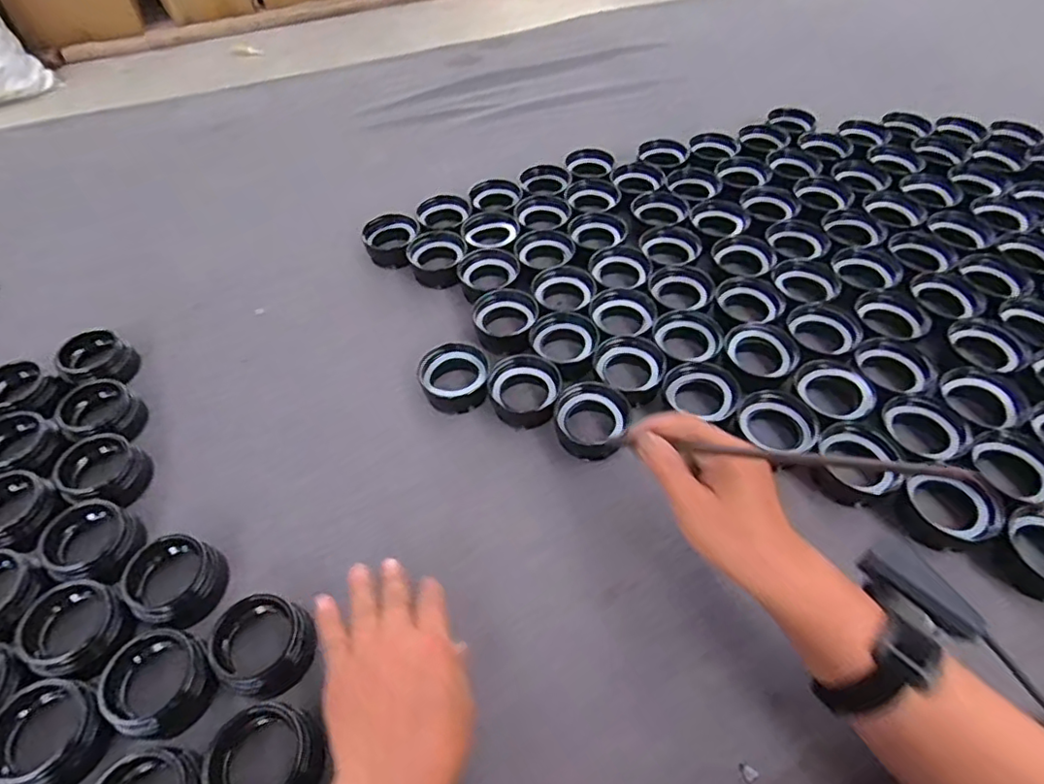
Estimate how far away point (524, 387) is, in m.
0.543
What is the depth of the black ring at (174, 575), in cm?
44.6
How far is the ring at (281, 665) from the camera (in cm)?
41.6
